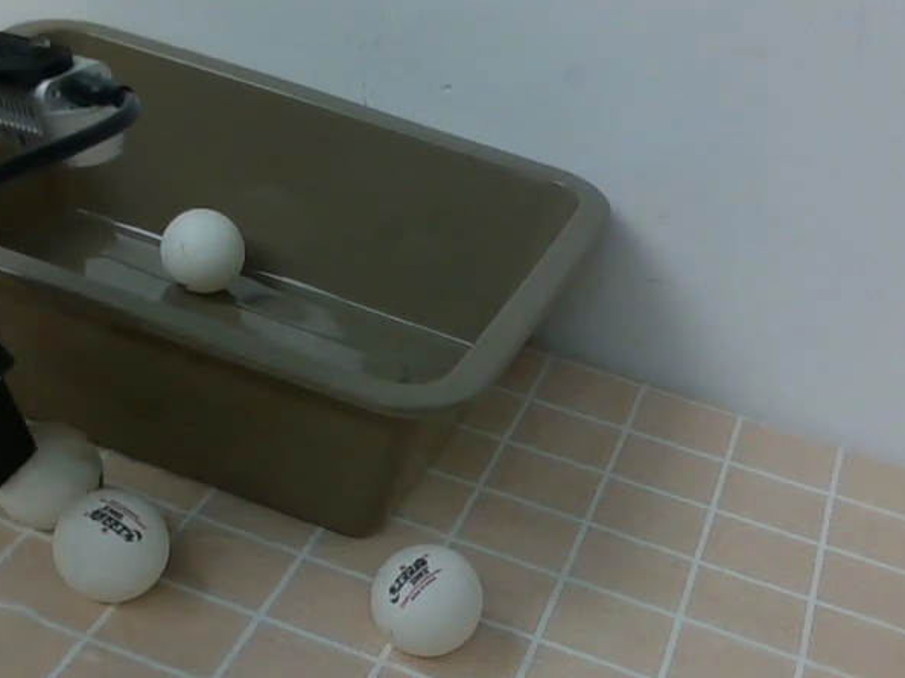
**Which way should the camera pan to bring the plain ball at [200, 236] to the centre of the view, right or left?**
left

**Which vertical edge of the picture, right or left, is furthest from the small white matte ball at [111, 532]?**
right

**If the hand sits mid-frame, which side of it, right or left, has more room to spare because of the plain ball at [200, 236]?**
right

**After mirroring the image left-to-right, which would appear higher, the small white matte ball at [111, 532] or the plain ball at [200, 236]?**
the plain ball

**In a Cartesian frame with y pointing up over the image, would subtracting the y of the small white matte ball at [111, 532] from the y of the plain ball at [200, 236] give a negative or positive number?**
positive

